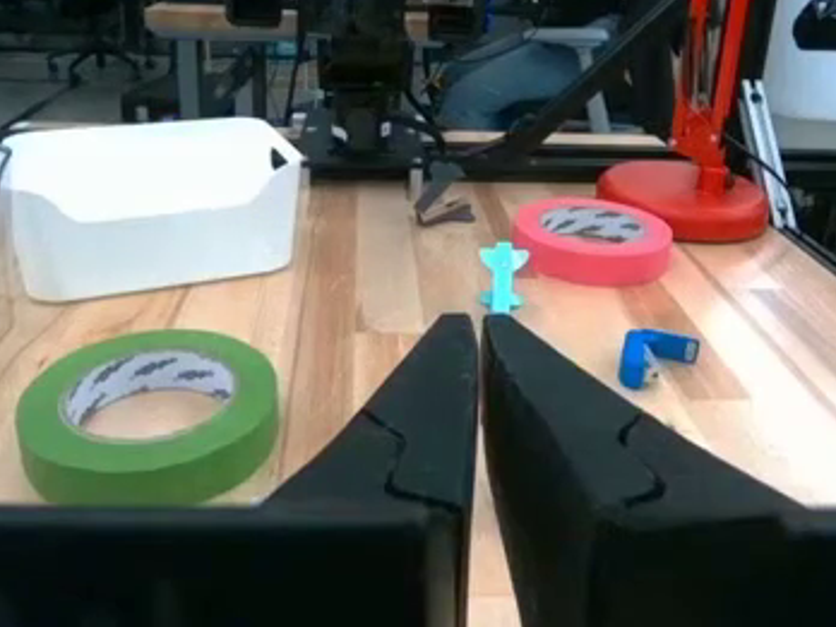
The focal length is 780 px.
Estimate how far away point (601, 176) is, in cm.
70.4
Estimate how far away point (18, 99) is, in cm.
412.0
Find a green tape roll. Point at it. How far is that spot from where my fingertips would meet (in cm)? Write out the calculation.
Where the fingertips would meet: pixel (481, 348), depth ≈ 11.0 cm
Green tape roll: pixel (85, 469), depth ≈ 31.9 cm
Ahead = object depth − fingertip depth = 31.9 − 11.0 = 20.9 cm
Right of the fingertips ≈ -14.4 cm
Down from the fingertips ≈ 8.7 cm
Distance = √(ahead² + right² + down²) = √(20.9² + (-14.4)² + 8.7²) = 26.8 cm
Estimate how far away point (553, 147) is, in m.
0.812
